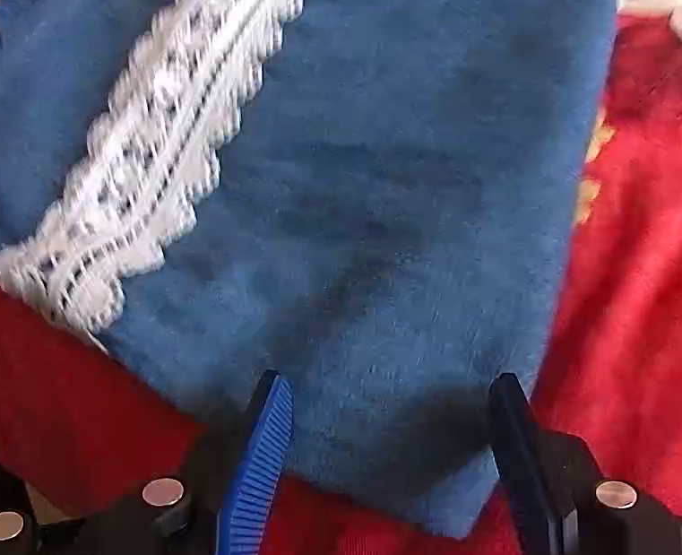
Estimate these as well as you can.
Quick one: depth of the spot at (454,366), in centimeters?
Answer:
13.1 centimeters.
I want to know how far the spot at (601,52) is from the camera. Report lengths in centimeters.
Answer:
15.6 centimeters.
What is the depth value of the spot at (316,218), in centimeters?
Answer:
16.0 centimeters.
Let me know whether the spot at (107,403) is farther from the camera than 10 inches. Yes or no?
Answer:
No.
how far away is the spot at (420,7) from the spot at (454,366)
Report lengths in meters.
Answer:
0.134 meters.
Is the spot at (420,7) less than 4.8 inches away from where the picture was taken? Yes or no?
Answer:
No.
